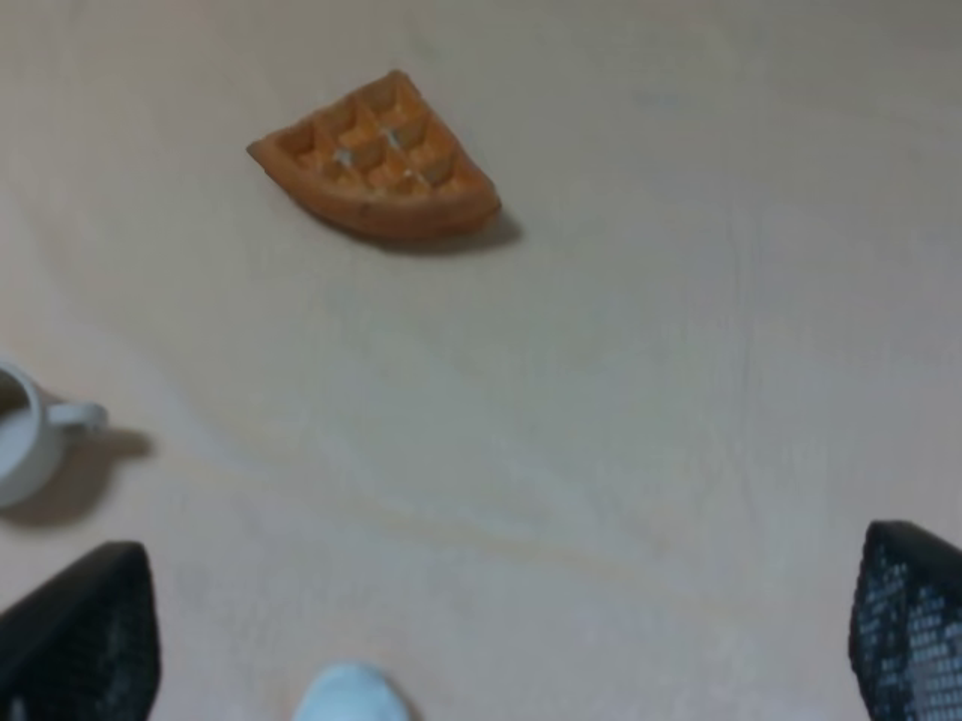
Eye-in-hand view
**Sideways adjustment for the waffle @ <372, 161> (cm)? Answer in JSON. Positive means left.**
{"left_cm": 4.3}

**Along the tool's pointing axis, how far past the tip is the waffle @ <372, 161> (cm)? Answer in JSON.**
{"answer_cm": 31.7}

